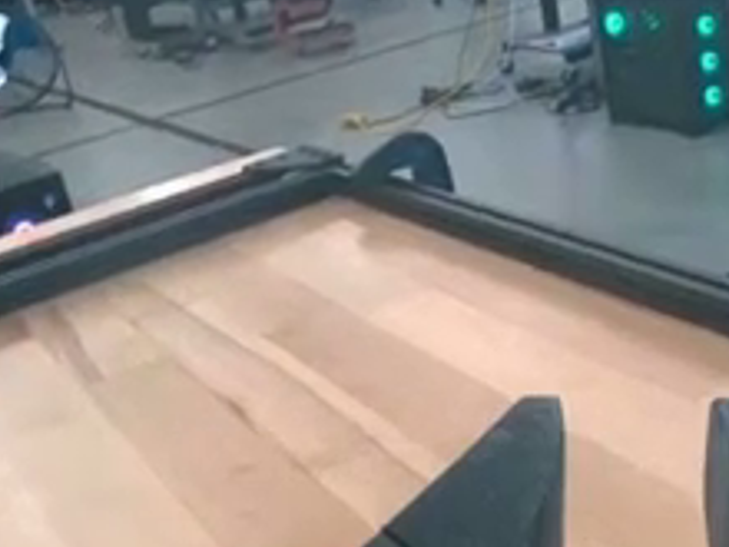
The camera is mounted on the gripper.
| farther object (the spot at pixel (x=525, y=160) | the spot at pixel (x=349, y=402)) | the spot at pixel (x=525, y=160) |
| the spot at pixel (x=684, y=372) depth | 47.3 centimeters |
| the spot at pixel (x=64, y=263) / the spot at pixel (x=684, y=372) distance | 46.2 centimeters |
